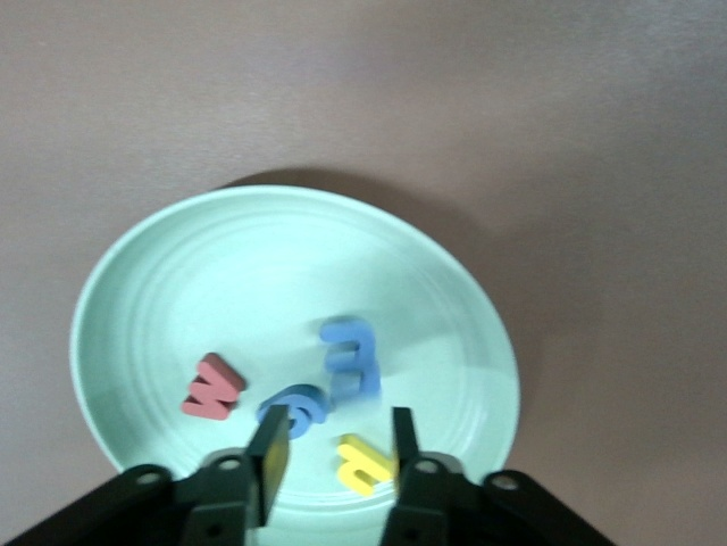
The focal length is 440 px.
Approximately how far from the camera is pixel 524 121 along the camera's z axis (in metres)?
0.17

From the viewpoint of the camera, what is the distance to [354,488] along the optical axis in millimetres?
232

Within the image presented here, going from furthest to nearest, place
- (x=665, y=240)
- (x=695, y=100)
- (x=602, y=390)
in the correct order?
(x=602, y=390), (x=665, y=240), (x=695, y=100)

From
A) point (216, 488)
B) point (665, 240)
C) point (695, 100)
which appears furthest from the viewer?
point (665, 240)

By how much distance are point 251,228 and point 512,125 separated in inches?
4.46

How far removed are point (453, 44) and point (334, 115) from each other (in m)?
0.05

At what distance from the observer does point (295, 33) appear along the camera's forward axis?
6.49 inches

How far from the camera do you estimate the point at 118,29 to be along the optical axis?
16.9 cm

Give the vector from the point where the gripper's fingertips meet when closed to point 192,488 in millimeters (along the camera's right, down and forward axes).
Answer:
(-35, -8, -52)

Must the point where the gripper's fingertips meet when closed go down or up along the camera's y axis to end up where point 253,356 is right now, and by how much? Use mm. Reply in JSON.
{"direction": "up", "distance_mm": 24}

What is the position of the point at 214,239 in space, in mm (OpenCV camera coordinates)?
(-65, -16, 188)

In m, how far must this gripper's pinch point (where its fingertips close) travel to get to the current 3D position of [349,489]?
0.09

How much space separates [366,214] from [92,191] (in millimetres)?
127

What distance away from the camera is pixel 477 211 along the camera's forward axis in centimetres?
18.4

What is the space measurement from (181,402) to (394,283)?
12.9 centimetres

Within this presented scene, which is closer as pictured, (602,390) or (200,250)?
(200,250)

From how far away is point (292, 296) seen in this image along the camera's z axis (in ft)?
0.66

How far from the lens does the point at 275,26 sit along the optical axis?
16.5 centimetres

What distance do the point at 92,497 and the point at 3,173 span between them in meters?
0.17

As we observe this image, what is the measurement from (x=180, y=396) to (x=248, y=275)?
0.260ft

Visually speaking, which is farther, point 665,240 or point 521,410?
point 521,410

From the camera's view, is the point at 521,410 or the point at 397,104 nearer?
the point at 397,104

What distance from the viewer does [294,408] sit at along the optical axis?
21.7 centimetres

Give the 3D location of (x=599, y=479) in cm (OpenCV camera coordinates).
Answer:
(12.4, 10.8, 23.3)

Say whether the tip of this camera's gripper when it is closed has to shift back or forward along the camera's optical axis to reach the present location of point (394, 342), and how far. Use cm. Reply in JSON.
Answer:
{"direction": "forward", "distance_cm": 4.0}

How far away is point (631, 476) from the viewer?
231 mm

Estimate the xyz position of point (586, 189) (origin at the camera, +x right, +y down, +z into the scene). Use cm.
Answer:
(8.9, -3.6, 17.8)
